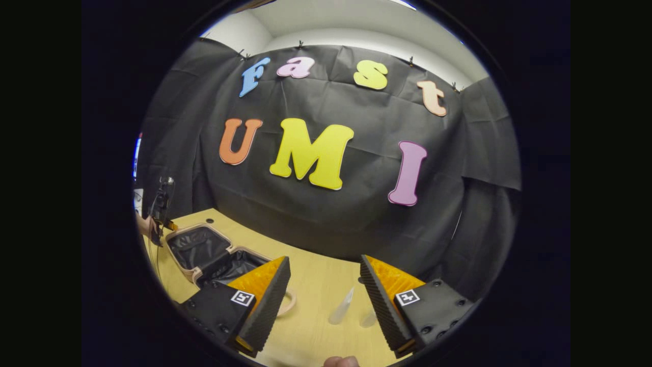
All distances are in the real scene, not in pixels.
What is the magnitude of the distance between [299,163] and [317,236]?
408 mm

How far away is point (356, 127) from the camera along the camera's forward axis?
69.7cm

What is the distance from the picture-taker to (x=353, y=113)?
2.261 ft

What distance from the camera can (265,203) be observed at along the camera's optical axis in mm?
822

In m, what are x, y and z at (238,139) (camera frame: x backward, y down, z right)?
(-0.782, -0.370, -0.469)

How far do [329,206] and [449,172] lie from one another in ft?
2.069

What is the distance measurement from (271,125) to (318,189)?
0.445 meters

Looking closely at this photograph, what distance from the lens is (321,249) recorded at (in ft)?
2.685

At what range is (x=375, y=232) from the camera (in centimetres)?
74.9

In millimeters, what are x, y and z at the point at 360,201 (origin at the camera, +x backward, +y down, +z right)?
(-730, 11, 163)

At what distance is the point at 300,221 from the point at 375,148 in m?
0.530

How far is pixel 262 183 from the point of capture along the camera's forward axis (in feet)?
2.635

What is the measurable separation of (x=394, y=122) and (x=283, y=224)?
2.571ft

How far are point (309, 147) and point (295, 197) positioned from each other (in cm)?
27.7

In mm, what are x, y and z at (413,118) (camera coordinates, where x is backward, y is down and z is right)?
(-644, -450, 441)

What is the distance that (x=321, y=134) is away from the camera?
724 millimetres

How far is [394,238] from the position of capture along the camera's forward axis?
2.424 ft

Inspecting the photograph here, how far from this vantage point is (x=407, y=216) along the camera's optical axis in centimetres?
71.4
